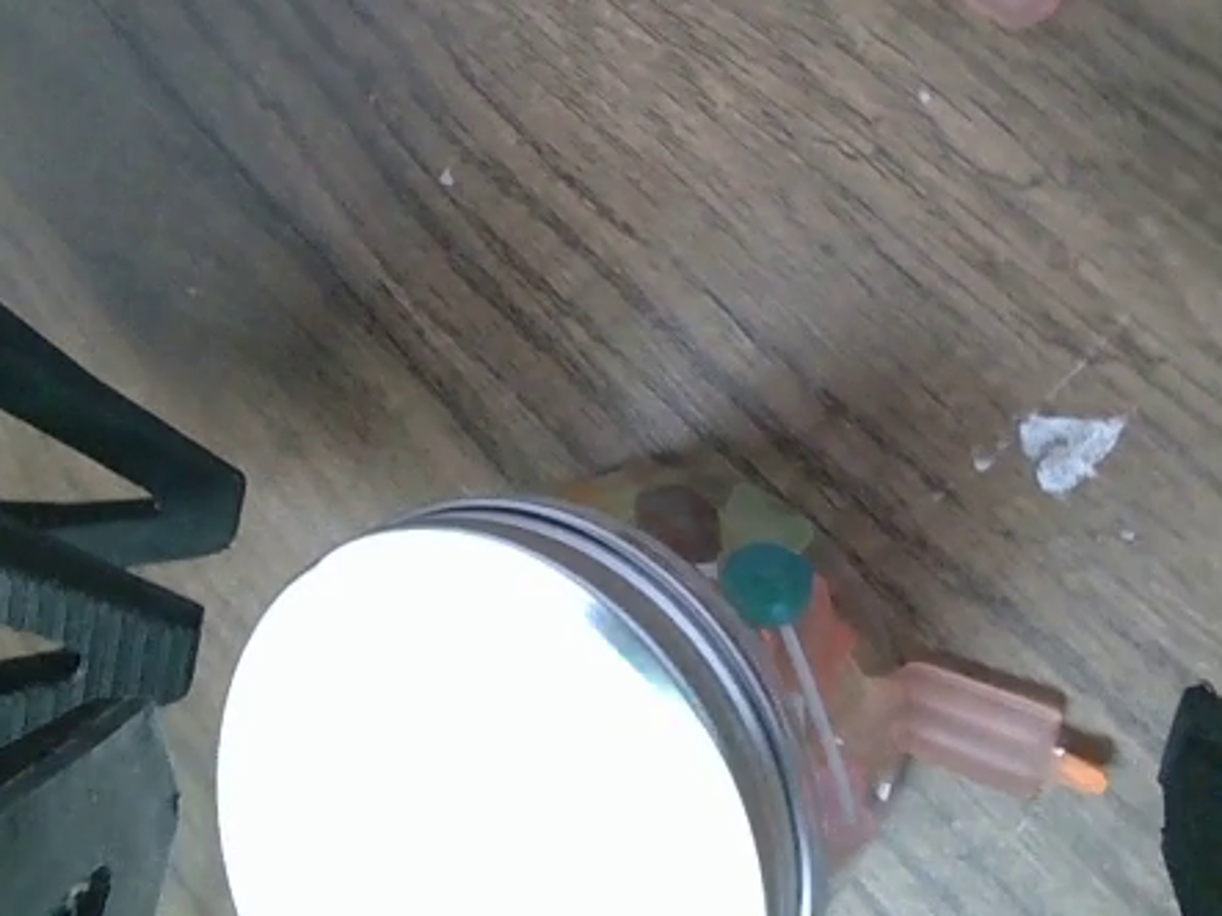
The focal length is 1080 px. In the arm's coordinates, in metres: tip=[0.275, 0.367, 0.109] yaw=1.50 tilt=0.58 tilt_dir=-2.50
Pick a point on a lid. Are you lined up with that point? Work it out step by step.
Lid: pixel (495, 829)
Going straight down, the gripper lands at: (759, 679)
Offset right in the picture: about -0.031 m
Offset up in the picture: about -0.019 m
Picture right, in the arm's axes = (cos(yaw), sin(yaw)) = (cos(1.50), sin(1.50)) = (0.071, 0.997)
Picture up, in the arm's axes = (-sin(yaw), cos(yaw)) = (-0.997, 0.071)
Move = offset right * picture right + offset up * picture up = -0.031 * (0.071, 0.997) + (-0.019) * (-0.997, 0.071) = (0.017, -0.032) m
Target = tip + move = (0.275, 0.367) + (0.017, -0.032) = (0.292, 0.335) m
Length of the move = sqrt(0.017^2 + (-0.032)^2) = 0.036 m
Lined up (within 0.02 m)? 0.036 >= 0.02, so no
